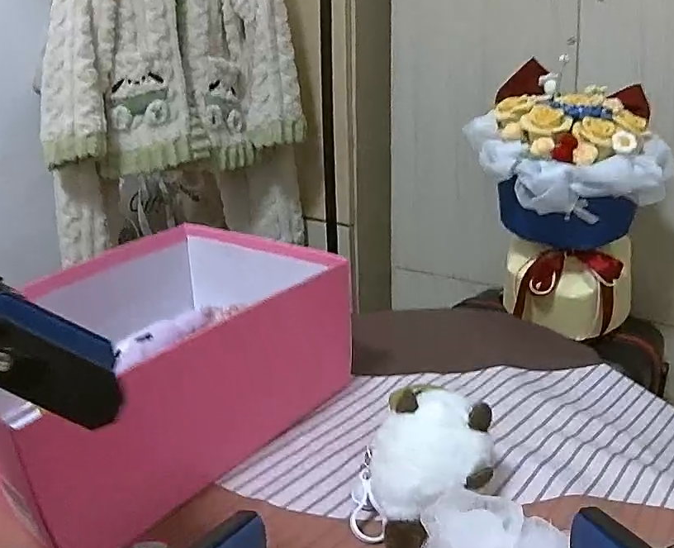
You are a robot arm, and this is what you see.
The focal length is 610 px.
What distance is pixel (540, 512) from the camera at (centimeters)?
34.7 cm.
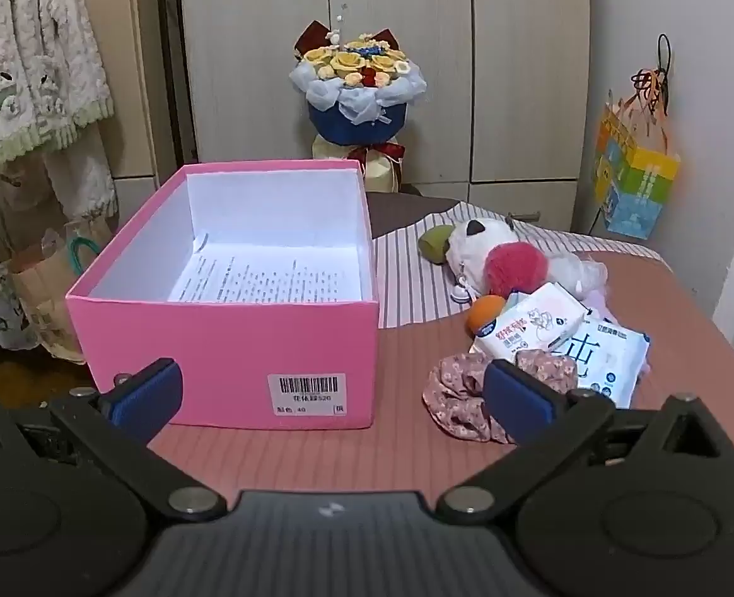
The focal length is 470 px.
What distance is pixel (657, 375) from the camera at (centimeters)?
36.4 cm.
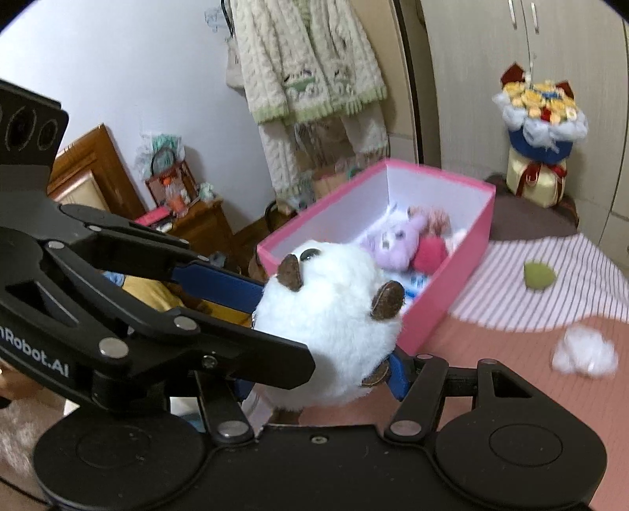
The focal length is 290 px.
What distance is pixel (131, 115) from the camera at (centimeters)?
102.3 cm.
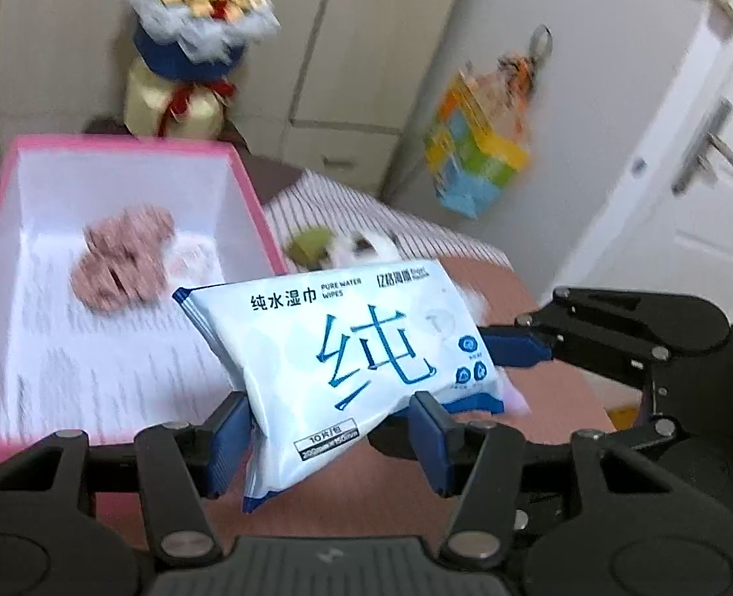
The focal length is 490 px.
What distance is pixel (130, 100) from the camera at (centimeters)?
78.2 cm.
